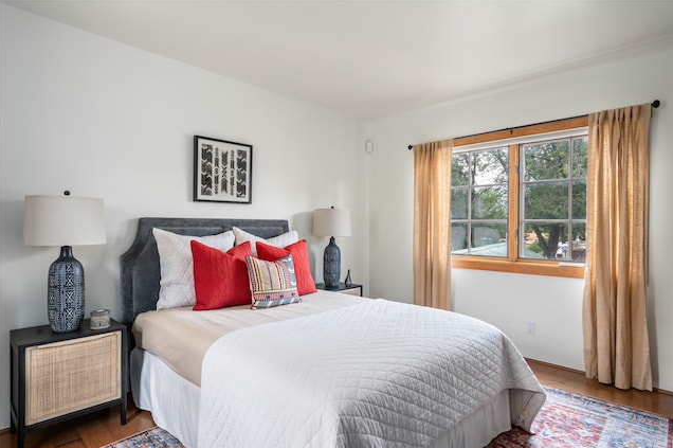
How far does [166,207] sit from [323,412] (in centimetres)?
225

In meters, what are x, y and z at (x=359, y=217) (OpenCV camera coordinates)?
(0.28, -0.08, 4.66)

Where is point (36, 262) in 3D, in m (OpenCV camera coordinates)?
(-1.86, 0.24, 2.36)

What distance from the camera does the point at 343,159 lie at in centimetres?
450

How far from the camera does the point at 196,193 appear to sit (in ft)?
10.2

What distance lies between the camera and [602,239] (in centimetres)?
294

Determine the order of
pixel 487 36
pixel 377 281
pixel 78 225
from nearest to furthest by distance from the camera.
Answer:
pixel 78 225 < pixel 487 36 < pixel 377 281

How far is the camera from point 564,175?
10.8ft

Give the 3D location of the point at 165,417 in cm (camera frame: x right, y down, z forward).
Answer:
(-100, 113, 222)

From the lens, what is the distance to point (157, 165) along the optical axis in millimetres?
2917

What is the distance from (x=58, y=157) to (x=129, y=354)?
4.50 feet

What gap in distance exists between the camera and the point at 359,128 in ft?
15.3

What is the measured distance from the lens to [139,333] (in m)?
2.50

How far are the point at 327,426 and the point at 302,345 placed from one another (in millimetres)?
506

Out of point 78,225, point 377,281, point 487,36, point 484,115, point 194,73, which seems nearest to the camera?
point 78,225

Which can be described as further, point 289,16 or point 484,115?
point 484,115

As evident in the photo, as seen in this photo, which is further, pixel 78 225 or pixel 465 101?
pixel 465 101

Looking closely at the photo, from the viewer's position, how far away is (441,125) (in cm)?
399

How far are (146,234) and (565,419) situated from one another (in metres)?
3.06

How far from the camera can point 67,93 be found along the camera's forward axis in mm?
2486

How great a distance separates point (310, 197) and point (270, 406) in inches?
112

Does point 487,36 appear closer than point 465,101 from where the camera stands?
Yes

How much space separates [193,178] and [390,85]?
1.96 m
